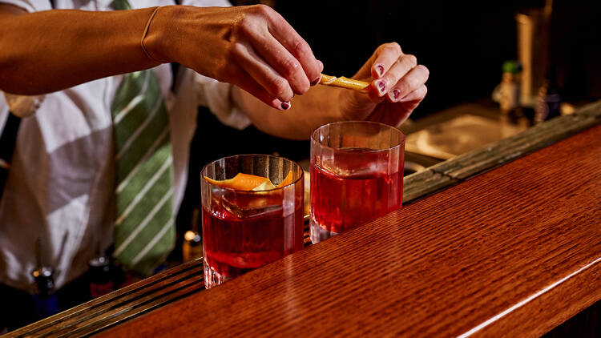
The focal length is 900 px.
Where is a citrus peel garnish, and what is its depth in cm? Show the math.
Position in the image: (250, 182)
Edges: (204, 179), (292, 182)
Size in the image = sqrt((292 - 204)^2 + (182 - 179)^2) = 88 px
Real size ≈ 6.8 cm
Depth = focal length * real size / size in the image = 900 * 6.8 / 88 = 69.5 cm
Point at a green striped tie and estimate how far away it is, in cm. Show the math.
Position in the image: (142, 175)
Edges: (140, 72), (145, 274)
Size in the image = sqrt((145 - 140)^2 + (274 - 72)^2) = 202 px
Real size ≈ 29.8 cm
Depth = focal length * real size / size in the image = 900 * 29.8 / 202 = 132.8 cm
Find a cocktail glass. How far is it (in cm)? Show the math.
Position in the image: (250, 215)
Edges: (213, 286), (276, 156)
Size in the image = sqrt((276 - 213)^2 + (286 - 156)^2) = 144 px
Real size ≈ 10.9 cm
Depth = focal length * real size / size in the image = 900 * 10.9 / 144 = 68.1 cm
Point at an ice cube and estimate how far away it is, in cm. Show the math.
Position in the image: (250, 207)
Edges: (223, 207), (281, 207)
Size in the image = 281 - 223 = 58 px
Real size ≈ 4.4 cm
Depth = focal length * real size / size in the image = 900 * 4.4 / 58 = 68.3 cm
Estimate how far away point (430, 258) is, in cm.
68.0
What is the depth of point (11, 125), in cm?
131.2
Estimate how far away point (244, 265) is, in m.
0.687
